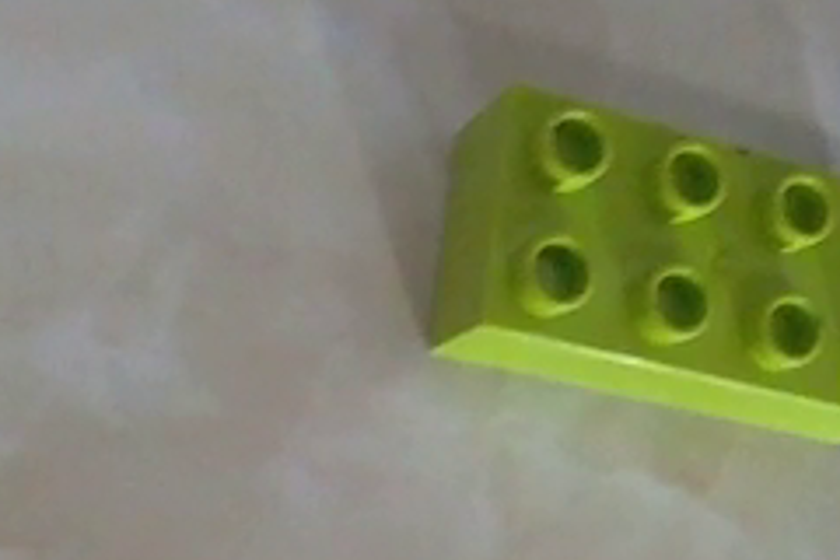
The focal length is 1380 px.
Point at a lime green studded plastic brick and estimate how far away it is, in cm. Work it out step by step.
Pixel: (628, 257)
Opposite edges: (661, 405), (719, 141)
Size in pixels = sqrt((719 - 661)^2 + (405 - 141)^2) = 270 px
Actual size ≈ 3.4 cm
Distance from the camera = focal length * actual size / size in pixels = 1380 * 3.4 / 270 = 17.4 cm
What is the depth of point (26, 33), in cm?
17.0
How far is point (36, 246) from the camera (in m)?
0.167
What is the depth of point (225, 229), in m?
0.174
